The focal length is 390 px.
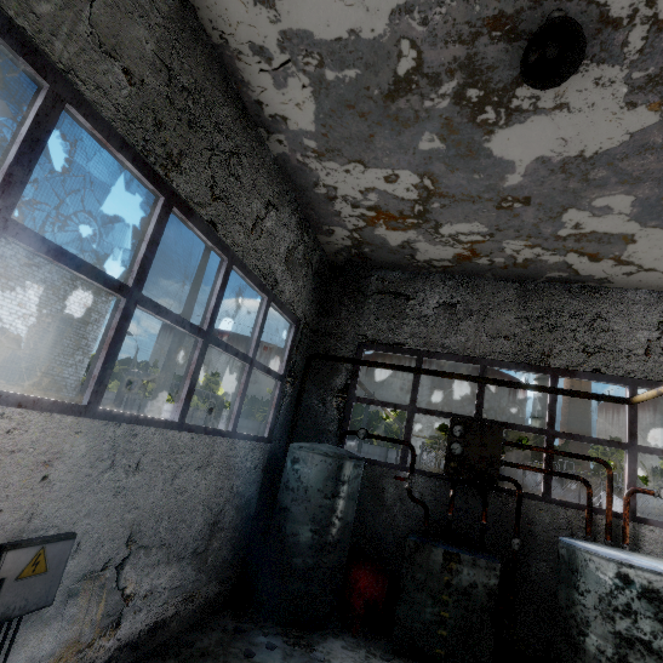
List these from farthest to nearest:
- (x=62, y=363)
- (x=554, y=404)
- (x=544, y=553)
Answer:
1. (x=62, y=363)
2. (x=554, y=404)
3. (x=544, y=553)

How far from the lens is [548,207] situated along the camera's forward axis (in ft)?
19.2

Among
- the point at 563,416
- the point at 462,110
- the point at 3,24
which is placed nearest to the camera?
the point at 3,24

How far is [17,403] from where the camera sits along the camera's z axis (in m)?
3.08

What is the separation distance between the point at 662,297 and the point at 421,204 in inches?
202

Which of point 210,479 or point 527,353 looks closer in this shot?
point 210,479

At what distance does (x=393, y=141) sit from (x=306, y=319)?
3.96 metres

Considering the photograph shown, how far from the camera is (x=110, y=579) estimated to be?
406 centimetres

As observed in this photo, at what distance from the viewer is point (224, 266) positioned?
5.43 meters

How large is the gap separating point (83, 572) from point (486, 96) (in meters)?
6.49

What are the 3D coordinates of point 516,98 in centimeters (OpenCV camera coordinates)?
(209, -261, 435)

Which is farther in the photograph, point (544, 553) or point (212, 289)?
point (544, 553)

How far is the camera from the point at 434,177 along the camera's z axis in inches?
229

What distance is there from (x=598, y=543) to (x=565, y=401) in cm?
7001

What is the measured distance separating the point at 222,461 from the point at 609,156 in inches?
261

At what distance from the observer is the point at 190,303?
1314 centimetres

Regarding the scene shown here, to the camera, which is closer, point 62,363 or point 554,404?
point 554,404

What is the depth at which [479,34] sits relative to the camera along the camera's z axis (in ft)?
12.6

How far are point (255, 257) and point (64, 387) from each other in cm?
2953

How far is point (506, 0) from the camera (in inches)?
138

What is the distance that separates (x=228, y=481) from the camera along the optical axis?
603 cm

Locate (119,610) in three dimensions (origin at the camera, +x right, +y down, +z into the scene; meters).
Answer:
(-2.29, 3.03, 4.22)

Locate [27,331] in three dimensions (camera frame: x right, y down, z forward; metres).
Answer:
(-19.61, 0.04, 26.05)
